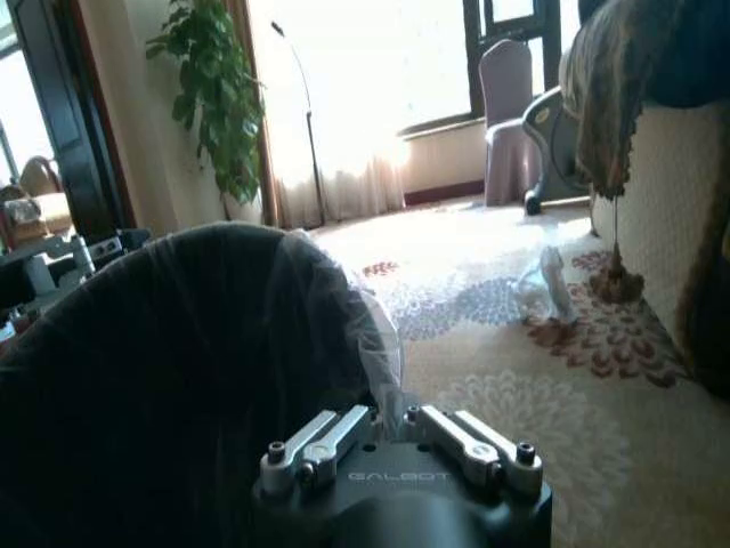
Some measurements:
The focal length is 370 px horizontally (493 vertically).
range to pixel (249, 86) = 3.12 m
range to pixel (512, 191) = 2.67 m
range to pixel (58, 408) = 0.19 m
range to pixel (692, 198) = 0.74 m
range to pixel (560, 182) = 2.30 m
